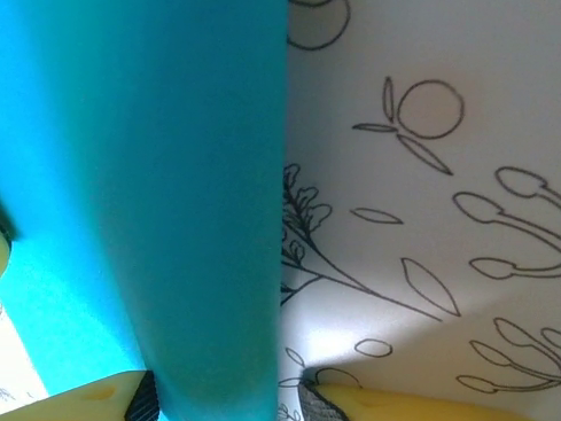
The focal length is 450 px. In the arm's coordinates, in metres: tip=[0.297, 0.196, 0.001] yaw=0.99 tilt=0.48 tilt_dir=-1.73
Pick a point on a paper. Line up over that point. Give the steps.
Paper: at (444, 200)
Spot straight below the gripper: (245, 388)
Gap right in the picture ≈ 0.026 m
Gap up in the picture ≈ 0.053 m
Picture right, in the arm's axes = (cos(yaw), sin(yaw)) = (cos(0.99), sin(0.99)) = (0.549, 0.836)
Picture up, in the arm's axes = (-sin(yaw), cos(yaw)) = (-0.836, 0.549)
Move = gap right * picture right + gap up * picture up = 0.026 * (0.549, 0.836) + 0.053 * (-0.836, 0.549) = (-0.030, 0.051) m
Goal = tip + move = (0.297, 0.196) + (-0.030, 0.051) = (0.267, 0.247) m
Distance to move = sqrt((-0.030)^2 + 0.051^2) = 0.059 m
Lined up to begin with (within 0.02 m)? 0.059 >= 0.02, so no
